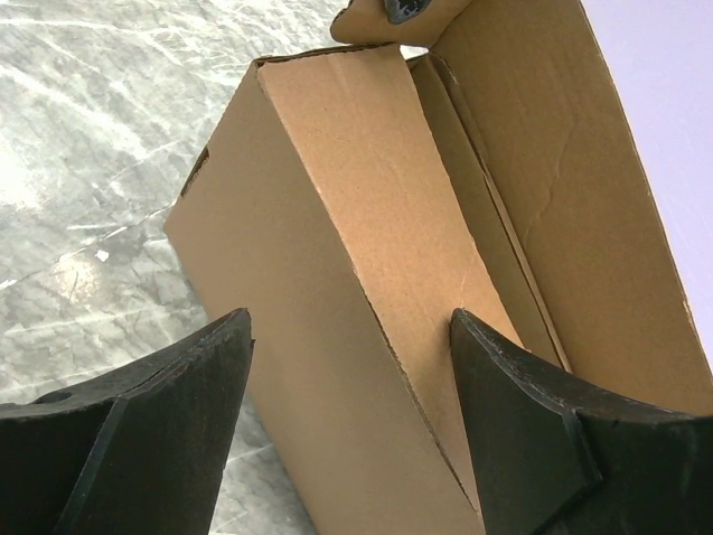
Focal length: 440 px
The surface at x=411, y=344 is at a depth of 13.5 centimetres.
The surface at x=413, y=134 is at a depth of 14.6 centimetres.
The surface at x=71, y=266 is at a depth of 24.9 centimetres.
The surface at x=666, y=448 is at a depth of 4.5 centimetres.
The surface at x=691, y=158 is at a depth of 42.4 centimetres.
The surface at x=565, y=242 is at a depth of 15.3 centimetres.
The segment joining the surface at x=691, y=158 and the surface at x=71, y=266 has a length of 53.3 centimetres.
